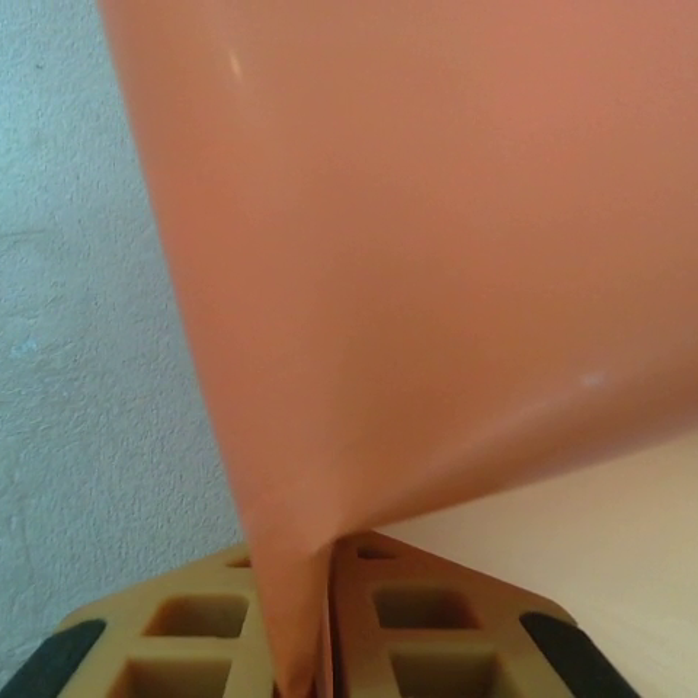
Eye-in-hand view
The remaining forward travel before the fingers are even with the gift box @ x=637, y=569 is 0.9 cm.
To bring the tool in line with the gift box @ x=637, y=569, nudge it right.
